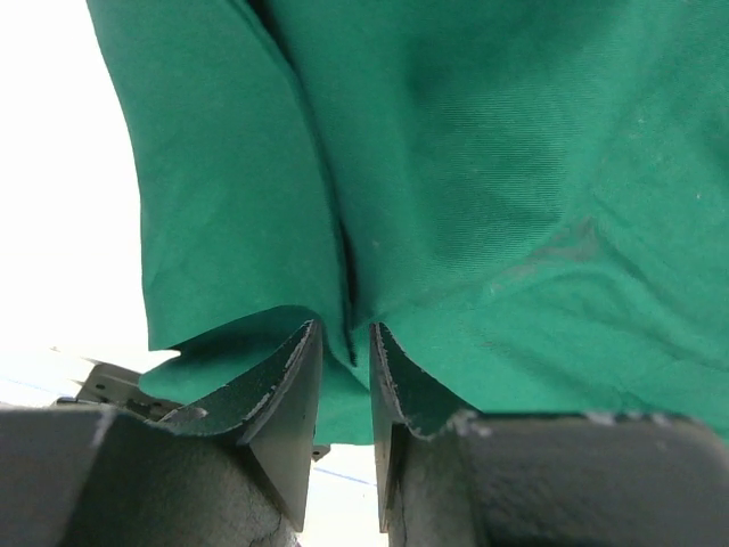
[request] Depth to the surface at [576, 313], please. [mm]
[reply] Approximately 298 mm.
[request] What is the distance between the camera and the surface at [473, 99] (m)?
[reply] Around 0.16 m.
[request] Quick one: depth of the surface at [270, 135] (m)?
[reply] Around 0.17 m.
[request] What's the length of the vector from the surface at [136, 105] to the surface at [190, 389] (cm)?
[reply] Straight line: 15 cm.
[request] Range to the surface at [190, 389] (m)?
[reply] It's roughly 0.25 m from the lens.
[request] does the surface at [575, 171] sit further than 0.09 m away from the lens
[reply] Yes.
